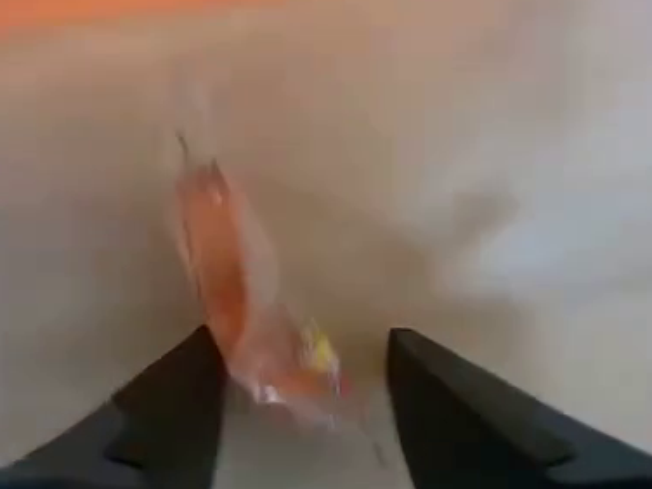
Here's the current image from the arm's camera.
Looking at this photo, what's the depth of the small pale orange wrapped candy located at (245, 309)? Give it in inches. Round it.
Looks like 4 inches.

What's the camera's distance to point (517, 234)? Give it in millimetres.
The depth is 115 millimetres.

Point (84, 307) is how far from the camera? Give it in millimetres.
The depth is 101 millimetres.

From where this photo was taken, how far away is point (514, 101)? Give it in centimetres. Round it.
11 centimetres from the camera.

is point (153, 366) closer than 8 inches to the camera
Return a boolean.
true

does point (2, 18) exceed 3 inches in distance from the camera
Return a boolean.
true

